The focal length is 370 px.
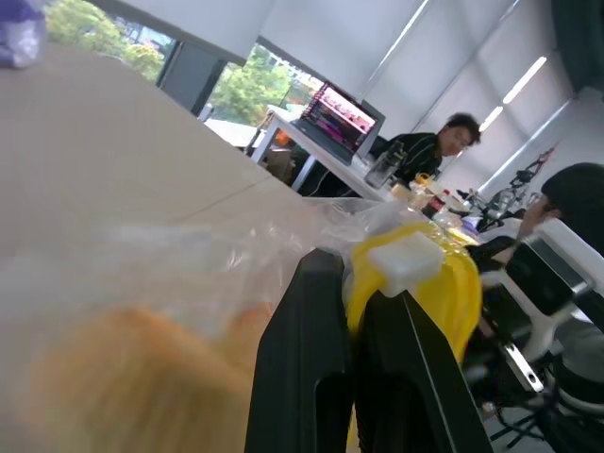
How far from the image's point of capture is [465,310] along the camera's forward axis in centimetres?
8.8

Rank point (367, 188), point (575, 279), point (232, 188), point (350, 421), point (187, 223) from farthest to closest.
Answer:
point (367, 188) → point (232, 188) → point (187, 223) → point (575, 279) → point (350, 421)

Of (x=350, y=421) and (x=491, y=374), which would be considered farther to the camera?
(x=491, y=374)

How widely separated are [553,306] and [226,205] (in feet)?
1.283

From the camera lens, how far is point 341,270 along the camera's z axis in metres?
0.077

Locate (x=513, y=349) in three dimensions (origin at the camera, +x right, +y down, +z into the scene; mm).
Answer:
(124, 70, 214)

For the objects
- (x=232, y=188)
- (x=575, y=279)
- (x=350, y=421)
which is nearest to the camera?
(x=350, y=421)

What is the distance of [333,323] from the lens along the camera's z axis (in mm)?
64

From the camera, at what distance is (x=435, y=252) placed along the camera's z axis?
78 mm

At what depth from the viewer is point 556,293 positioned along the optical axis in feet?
0.636

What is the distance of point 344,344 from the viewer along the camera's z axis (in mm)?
61

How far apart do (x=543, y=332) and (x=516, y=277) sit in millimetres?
35

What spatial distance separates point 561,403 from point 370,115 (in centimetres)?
120.0

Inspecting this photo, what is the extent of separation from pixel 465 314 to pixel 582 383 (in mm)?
284

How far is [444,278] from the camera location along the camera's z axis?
0.286ft

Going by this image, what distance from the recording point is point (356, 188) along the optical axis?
1273mm

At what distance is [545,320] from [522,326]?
0.040ft

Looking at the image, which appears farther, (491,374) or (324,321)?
(491,374)

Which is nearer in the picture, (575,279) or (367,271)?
(367,271)

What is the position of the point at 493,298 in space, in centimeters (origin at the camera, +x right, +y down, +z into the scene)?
(11.8, 4.2, 22.8)

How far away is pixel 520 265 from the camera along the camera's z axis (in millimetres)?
208

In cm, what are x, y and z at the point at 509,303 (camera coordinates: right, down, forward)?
(12.5, 4.4, 22.2)
